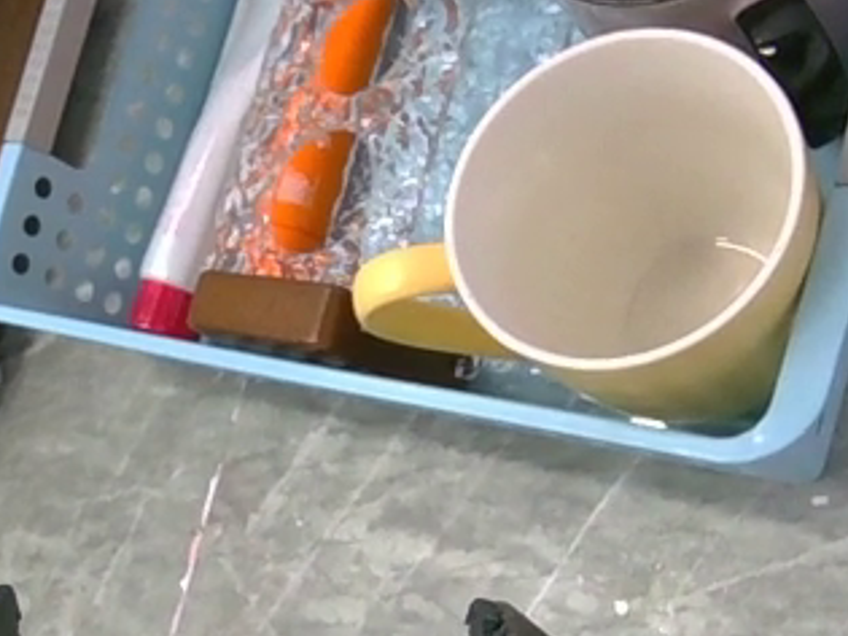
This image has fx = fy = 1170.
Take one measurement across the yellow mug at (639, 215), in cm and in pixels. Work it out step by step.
Real size ~ 8.4 cm
Edges: (461, 161), (806, 266)
Size in the image = sqrt((806 - 461)**2 + (266 - 161)**2) = 361 px
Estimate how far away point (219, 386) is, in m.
0.457
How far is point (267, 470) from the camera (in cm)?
43.5
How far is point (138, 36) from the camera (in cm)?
45.2
